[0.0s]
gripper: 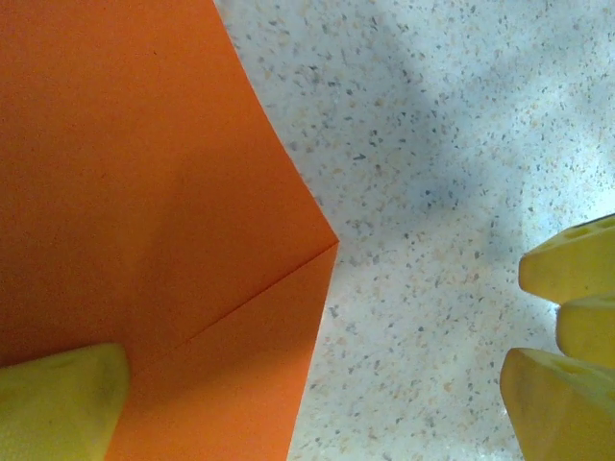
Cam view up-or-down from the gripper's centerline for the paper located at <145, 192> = up
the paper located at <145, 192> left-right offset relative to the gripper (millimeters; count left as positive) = 44
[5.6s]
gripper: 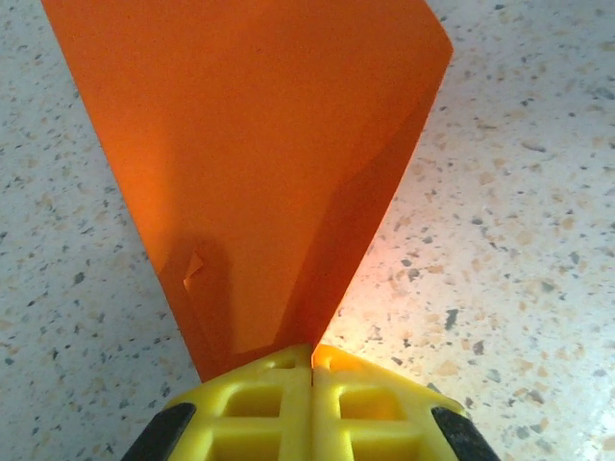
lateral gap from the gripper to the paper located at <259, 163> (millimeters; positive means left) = 16
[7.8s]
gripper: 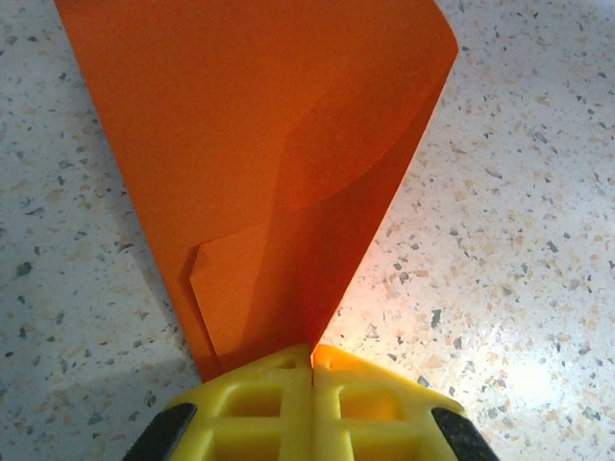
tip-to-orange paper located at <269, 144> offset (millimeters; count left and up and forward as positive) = (13, 45, 42)
